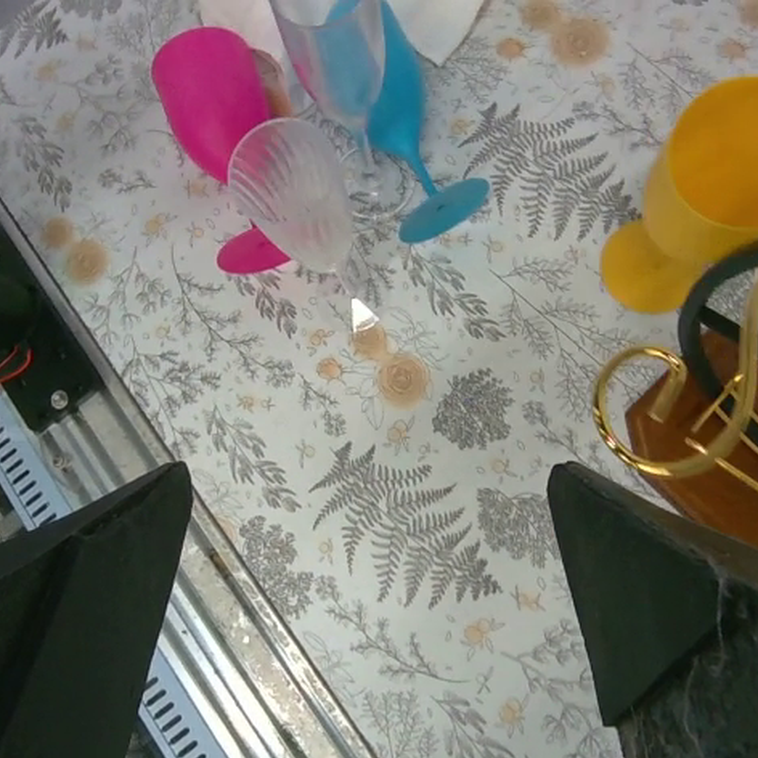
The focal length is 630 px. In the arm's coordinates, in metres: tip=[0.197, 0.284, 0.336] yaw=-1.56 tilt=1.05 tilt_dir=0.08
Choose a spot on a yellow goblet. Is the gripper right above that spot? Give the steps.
Yellow goblet: pixel (726, 183)
Where the gripper would land: (433, 494)
Gap right in the picture ~ 0.187 m
Gap up in the picture ~ 0.183 m
Picture right, in the arm's axes = (cos(yaw), sin(yaw)) = (cos(-1.56), sin(-1.56)) = (0.011, -1.000)
Picture up, in the arm's axes = (-sin(yaw), cos(yaw)) = (1.000, 0.011)
Move = gap right * picture right + gap up * picture up = 0.187 * (0.011, -1.000) + 0.183 * (1.000, 0.011) = (0.185, -0.185) m
New position = tip + move = (0.197, 0.284) + (0.185, -0.185) = (0.382, 0.099) m
Length of the move = sqrt(0.185**2 + (-0.185)**2) = 0.262 m
Lined up (within 0.02 m)? 0.262 >= 0.02, so no
